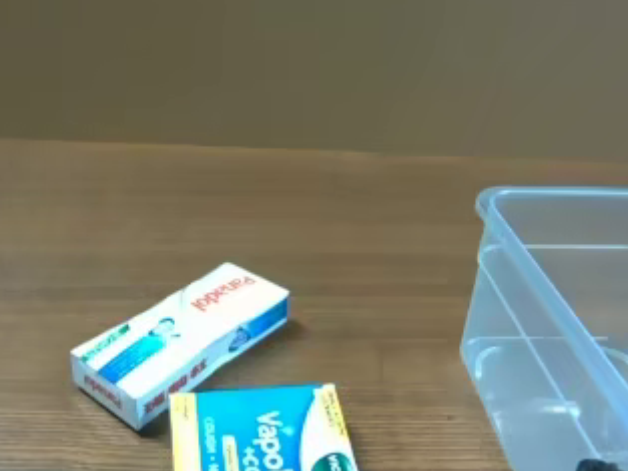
Prompt: Tell me the distance from the viewpoint to pixel (181, 1).
1) 384 millimetres
2) 782 millimetres
3) 269 millimetres
4) 548 millimetres
Response: 4)

Prompt: I want to know how far pixel (181, 1) is from pixel (368, 207).
1) 234 millimetres
2) 149 millimetres
Response: 1)

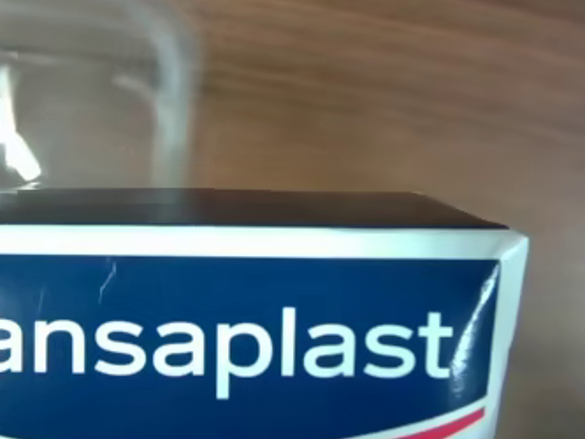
Prompt: Tell me the distance from the viewpoint to pixel (78, 99).
1) 124 millimetres
2) 228 millimetres
3) 67 millimetres
4) 36 millimetres
Response: 2)

Prompt: I want to know how far pixel (78, 99) is from pixel (338, 179).
1) 226 millimetres
2) 113 millimetres
Response: 2)

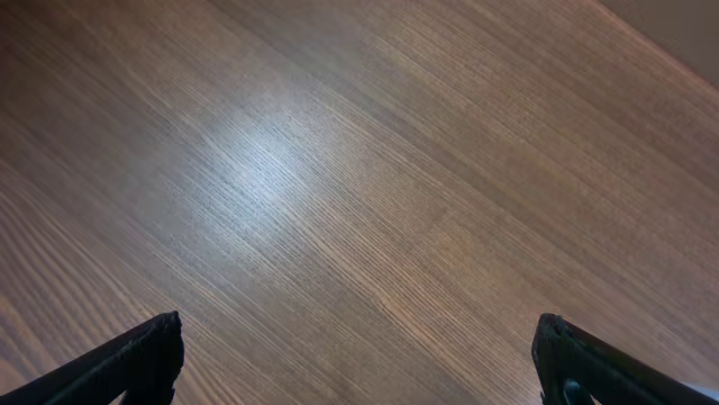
Prompt: Tell me the distance from the viewpoint to pixel (193, 110).
1) 326 millimetres
2) 688 millimetres
3) 73 millimetres
4) 154 millimetres
Response: 1)

Prompt: I want to know how far pixel (410, 122) is from pixel (118, 356).
1) 893 millimetres
2) 299 millimetres
3) 517 millimetres
Response: 2)

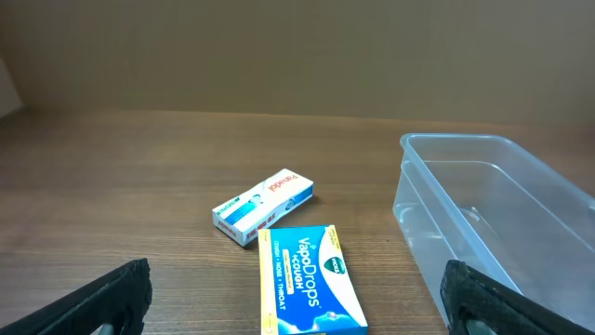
Prompt: Tell me the distance from the viewpoint to pixel (258, 139).
1) 867 millimetres
2) 529 millimetres
3) 1422 millimetres
Response: 2)

Prompt: I want to know how far pixel (258, 139) is from pixel (438, 117).
1) 187 millimetres
2) 377 millimetres
Response: 2)

